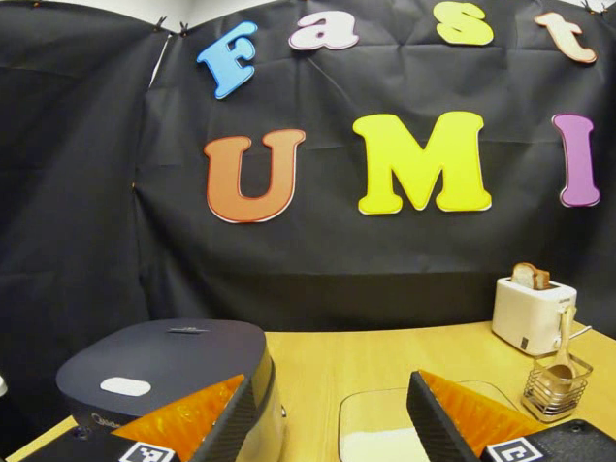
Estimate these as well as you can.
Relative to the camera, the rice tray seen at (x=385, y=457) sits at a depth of 10.3 in.
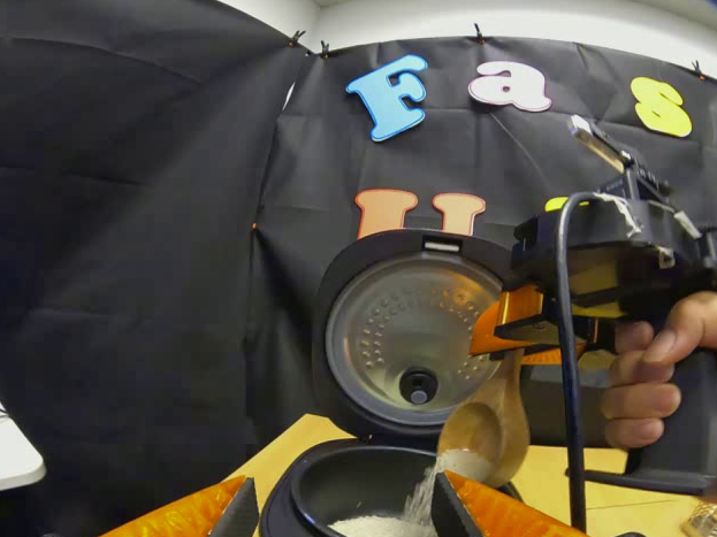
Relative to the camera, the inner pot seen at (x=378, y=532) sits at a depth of 10.1 in.
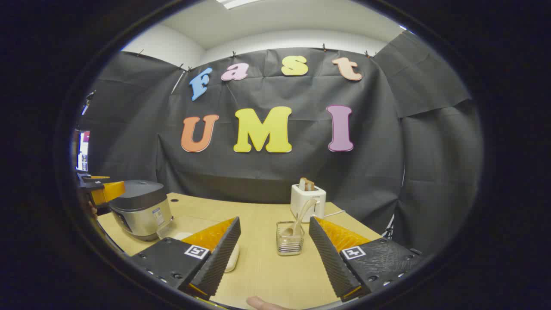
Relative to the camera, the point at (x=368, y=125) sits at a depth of 27.5 in.
